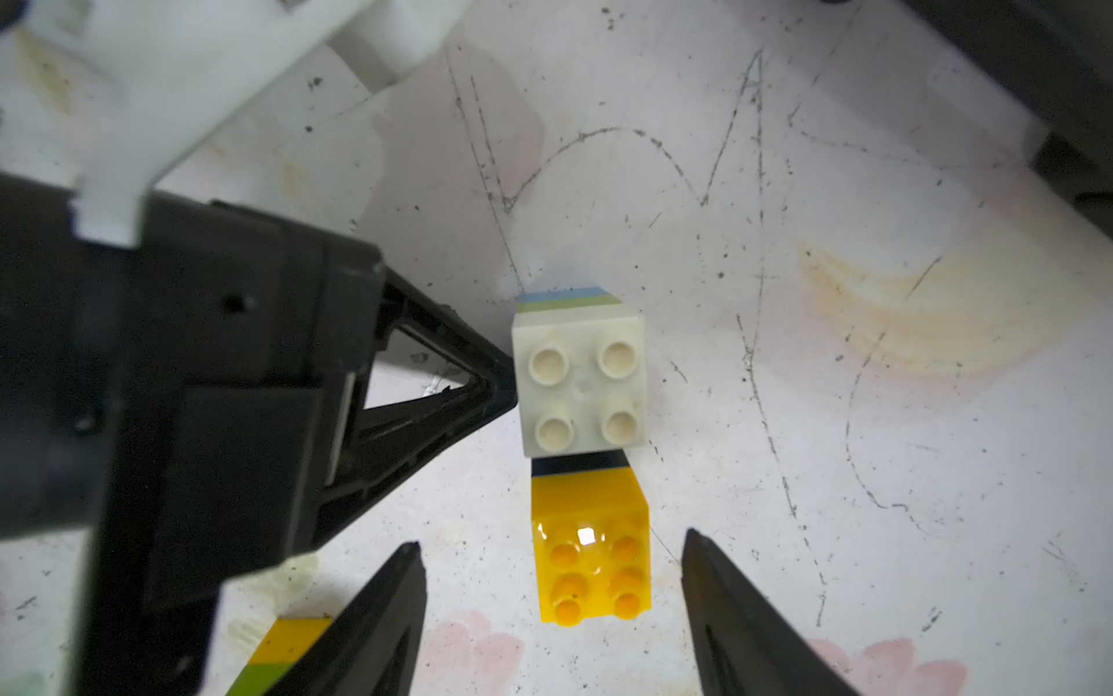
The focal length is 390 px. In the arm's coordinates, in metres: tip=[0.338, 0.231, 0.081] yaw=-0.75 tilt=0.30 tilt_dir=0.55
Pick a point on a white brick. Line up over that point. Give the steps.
White brick: pixel (581, 385)
Going straight down, the gripper lands at: (551, 545)
Gap right in the picture ≈ 0.008 m
Gap up in the picture ≈ 0.040 m
Picture right, in the arm's axes = (cos(yaw), sin(yaw)) = (cos(-0.75), sin(-0.75)) = (0.732, -0.682)
Picture up, in the arm's axes = (-sin(yaw), cos(yaw)) = (0.682, 0.732)
Move = gap right * picture right + gap up * picture up = 0.008 * (0.732, -0.682) + 0.040 * (0.682, 0.732) = (0.033, 0.024) m
New position = tip + move = (0.338, 0.231) + (0.033, 0.024) = (0.371, 0.255) m
Length of the move = sqrt(0.033^2 + 0.024^2) = 0.041 m
Already lined up (within 0.02 m)? 0.041 >= 0.02, so no
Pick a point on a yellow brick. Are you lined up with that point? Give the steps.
Yellow brick: pixel (593, 579)
Going straight down, the gripper lands at: (551, 545)
Gap right in the picture ≈ 0.012 m
Gap up in the picture ≈ -0.010 m
Picture right, in the arm's axes = (cos(yaw), sin(yaw)) = (cos(-0.75), sin(-0.75)) = (0.732, -0.682)
Picture up, in the arm's axes = (-sin(yaw), cos(yaw)) = (0.682, 0.732)
Move = gap right * picture right + gap up * picture up = 0.012 * (0.732, -0.682) + (-0.010) * (0.682, 0.732) = (0.002, -0.016) m
New position = tip + move = (0.338, 0.231) + (0.002, -0.016) = (0.340, 0.215) m
Length of the move = sqrt(0.002^2 + (-0.016)^2) = 0.016 m
Lined up (within 0.02 m)? 0.016 < 0.02, so yes
